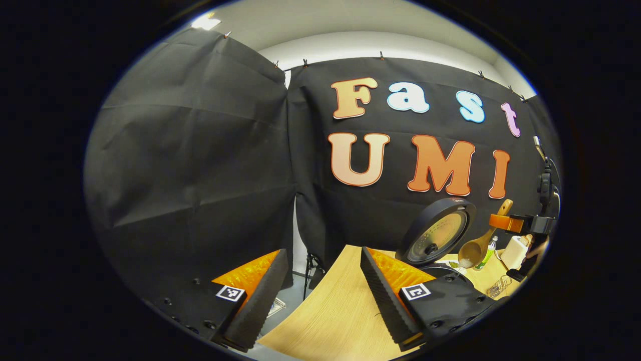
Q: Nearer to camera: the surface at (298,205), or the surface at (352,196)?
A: The surface at (352,196)
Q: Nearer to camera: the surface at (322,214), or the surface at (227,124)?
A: The surface at (227,124)
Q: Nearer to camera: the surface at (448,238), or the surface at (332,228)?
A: The surface at (448,238)
